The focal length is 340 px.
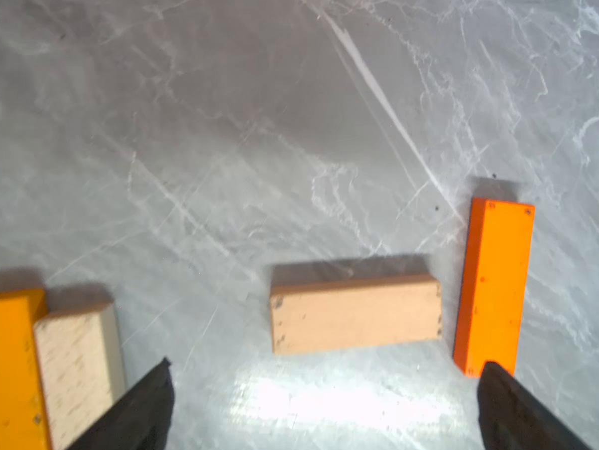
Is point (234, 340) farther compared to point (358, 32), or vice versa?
point (234, 340)

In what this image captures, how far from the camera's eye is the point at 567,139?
18.0 cm

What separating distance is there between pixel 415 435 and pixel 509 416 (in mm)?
139

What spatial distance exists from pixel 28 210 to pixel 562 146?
11.34 inches

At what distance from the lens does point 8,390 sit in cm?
17.6

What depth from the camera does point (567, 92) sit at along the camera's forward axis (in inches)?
6.95

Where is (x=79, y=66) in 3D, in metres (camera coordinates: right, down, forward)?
(-0.107, -0.074, 0.170)

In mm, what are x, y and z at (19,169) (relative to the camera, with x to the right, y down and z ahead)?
(-136, -27, 176)

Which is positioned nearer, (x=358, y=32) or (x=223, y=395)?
(x=358, y=32)

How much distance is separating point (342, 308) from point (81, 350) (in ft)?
0.409

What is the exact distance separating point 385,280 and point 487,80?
12.0cm

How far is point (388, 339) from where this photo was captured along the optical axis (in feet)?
0.583

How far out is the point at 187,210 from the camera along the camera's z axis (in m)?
0.181

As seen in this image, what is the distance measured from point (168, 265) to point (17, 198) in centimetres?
7.8

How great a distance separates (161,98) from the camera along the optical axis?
0.173 metres

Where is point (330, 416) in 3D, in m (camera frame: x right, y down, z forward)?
(0.018, 0.099, 0.197)

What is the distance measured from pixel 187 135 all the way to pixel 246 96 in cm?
3.5

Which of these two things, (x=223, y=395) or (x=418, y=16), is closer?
(x=418, y=16)

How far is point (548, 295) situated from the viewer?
19.2cm

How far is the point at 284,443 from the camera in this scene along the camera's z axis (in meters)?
0.198

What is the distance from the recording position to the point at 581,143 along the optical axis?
0.593 feet
